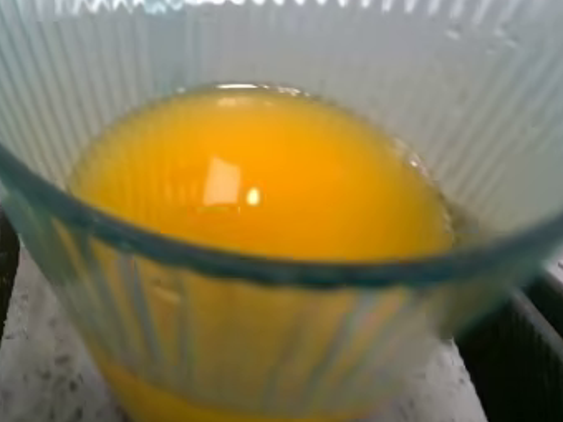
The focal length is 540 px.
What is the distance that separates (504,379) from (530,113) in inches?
1.79

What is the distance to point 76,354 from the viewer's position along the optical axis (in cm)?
13.8

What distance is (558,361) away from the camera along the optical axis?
8.4cm

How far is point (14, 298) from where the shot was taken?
145 millimetres

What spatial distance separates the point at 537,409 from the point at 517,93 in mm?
53

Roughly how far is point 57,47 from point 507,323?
3.79 inches

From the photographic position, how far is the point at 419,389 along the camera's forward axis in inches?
5.86

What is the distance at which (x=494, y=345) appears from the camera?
9.7 centimetres

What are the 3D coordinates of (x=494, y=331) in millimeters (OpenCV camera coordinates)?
(35, 21, 97)

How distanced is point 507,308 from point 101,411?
9.6cm

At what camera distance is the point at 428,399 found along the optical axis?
0.148 m

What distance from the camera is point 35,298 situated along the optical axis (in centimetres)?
14.6

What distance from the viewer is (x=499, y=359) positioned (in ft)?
0.316

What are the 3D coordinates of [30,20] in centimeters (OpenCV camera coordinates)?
(-4.7, -3.6, 9.5)
